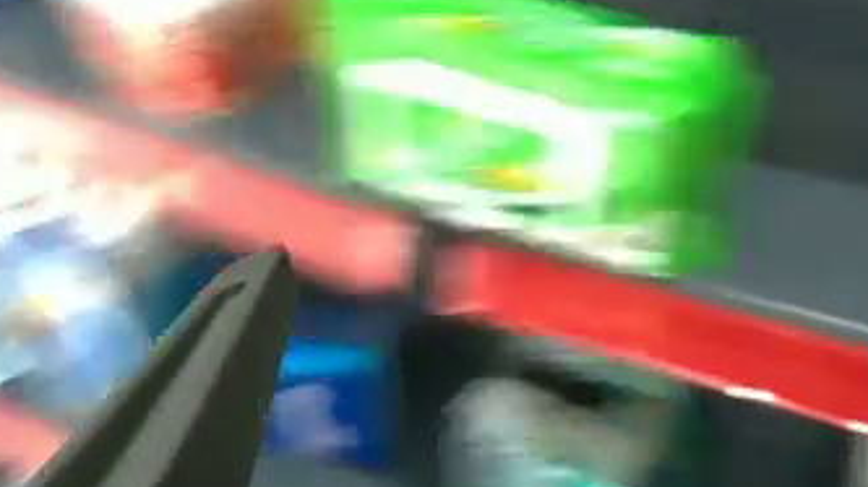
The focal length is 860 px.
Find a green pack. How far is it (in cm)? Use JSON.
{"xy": [546, 118], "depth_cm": 37.4}
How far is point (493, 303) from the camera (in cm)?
45.1
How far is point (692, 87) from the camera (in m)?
0.366
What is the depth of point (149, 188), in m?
0.520
